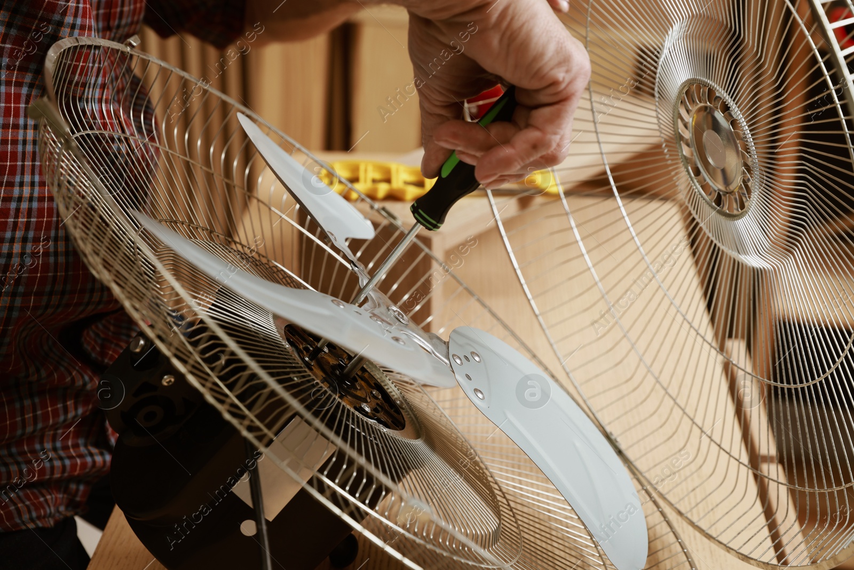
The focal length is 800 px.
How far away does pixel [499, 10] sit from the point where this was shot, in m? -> 0.485 m
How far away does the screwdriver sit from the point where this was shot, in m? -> 0.503 m
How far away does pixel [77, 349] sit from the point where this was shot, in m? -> 0.687 m
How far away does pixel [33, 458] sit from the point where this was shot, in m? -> 0.653 m
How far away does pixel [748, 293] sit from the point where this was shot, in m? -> 0.547 m
